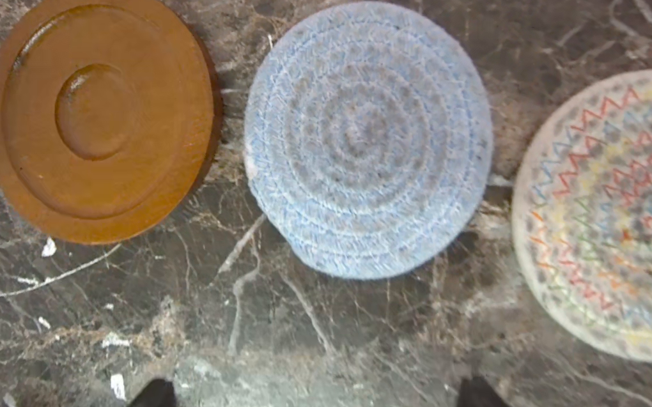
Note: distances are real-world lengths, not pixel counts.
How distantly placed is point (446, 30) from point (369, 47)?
0.112 ft

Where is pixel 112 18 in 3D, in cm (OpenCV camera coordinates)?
(-9.5, -7.8, 18.2)

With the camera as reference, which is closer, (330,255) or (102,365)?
(330,255)

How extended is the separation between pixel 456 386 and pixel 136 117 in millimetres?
175

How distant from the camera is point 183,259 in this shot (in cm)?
19.8

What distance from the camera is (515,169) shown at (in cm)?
18.2

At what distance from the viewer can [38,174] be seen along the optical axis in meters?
0.191

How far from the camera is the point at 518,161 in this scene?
181mm

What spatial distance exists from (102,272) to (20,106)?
81 millimetres

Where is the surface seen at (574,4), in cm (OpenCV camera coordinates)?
(10.2, -7.7, 17.4)

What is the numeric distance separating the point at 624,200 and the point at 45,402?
26.6 cm

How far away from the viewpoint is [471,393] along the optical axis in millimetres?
91

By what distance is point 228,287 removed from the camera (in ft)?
0.645

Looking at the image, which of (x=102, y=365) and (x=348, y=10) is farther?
(x=102, y=365)

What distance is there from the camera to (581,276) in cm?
17.6

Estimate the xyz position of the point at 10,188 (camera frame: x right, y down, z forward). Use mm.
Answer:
(-143, -7, 190)

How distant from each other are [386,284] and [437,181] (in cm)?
4.7

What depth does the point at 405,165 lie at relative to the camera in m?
0.179

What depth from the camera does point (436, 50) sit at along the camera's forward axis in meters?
0.174

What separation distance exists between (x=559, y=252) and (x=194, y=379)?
163 mm

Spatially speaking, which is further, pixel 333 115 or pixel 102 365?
pixel 102 365
